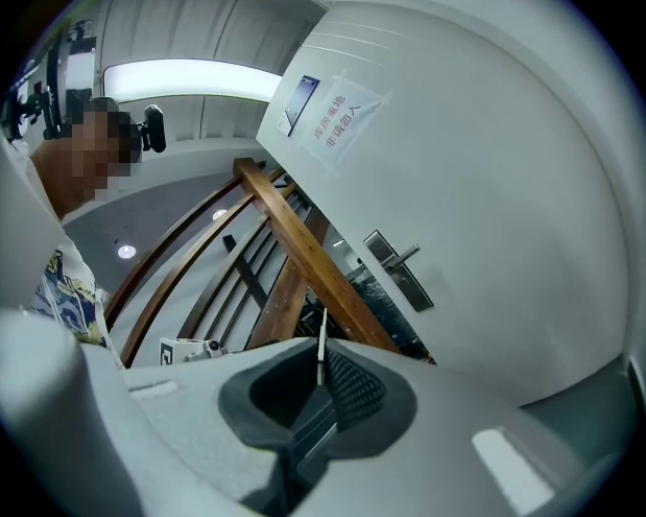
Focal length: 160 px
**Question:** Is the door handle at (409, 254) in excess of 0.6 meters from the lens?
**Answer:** No.

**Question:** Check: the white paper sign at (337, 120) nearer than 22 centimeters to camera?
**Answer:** No.

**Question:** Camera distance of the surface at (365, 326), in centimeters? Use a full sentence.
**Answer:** The z-distance from the camera to the surface at (365, 326) is 77.9 centimeters.

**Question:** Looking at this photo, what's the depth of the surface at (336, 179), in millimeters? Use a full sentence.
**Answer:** The distance from the camera to the surface at (336, 179) is 540 millimeters.

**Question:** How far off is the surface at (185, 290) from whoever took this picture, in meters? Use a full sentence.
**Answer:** The z-distance from the camera to the surface at (185, 290) is 1.571 meters.

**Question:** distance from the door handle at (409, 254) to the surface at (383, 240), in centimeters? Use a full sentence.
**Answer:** The distance of the door handle at (409, 254) from the surface at (383, 240) is about 10.6 centimeters.

